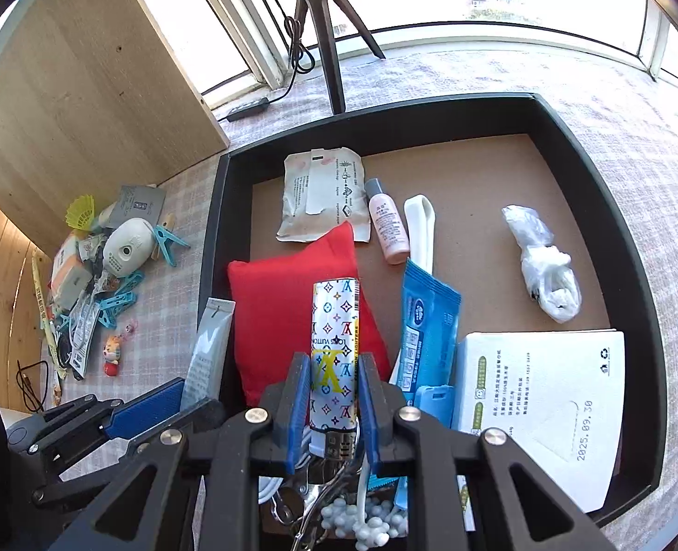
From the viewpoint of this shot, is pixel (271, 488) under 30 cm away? Yep.
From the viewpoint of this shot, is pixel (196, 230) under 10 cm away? Nope.
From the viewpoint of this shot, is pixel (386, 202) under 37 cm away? Yep.
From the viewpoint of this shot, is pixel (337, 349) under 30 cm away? Yep.
